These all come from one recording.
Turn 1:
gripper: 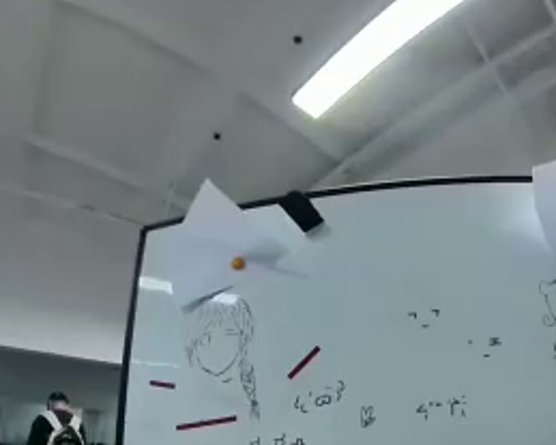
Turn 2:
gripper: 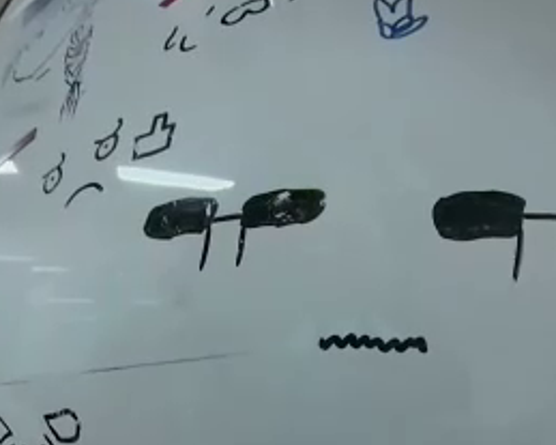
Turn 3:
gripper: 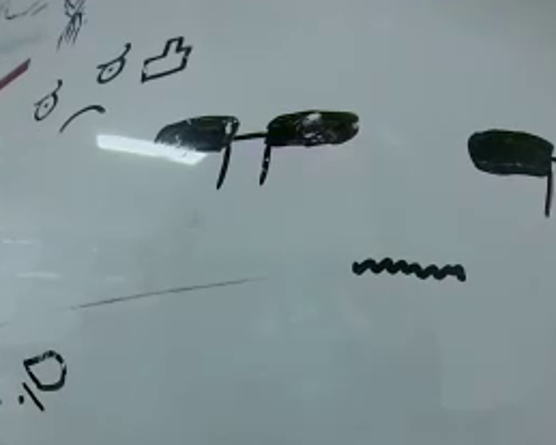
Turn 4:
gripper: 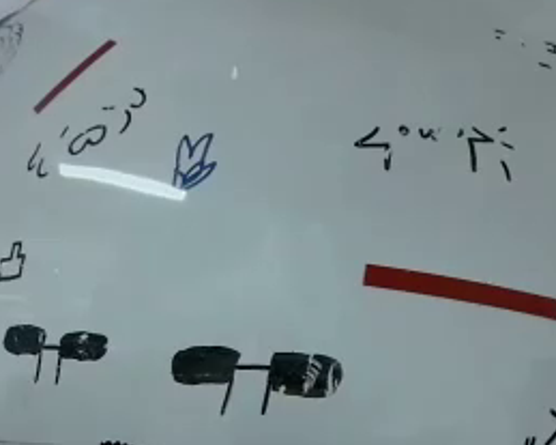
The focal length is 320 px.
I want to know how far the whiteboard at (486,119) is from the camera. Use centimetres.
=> 18.2
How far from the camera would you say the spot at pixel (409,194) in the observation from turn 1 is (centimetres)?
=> 74.7
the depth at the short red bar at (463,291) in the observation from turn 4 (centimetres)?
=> 14.1
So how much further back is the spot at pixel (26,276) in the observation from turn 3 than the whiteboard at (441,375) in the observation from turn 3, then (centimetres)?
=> 4.8
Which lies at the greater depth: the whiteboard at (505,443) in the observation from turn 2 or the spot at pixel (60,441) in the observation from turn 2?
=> spot at pixel (60,441) in the observation from turn 2
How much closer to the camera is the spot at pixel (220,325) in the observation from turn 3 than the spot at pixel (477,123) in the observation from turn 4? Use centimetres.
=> 7.7
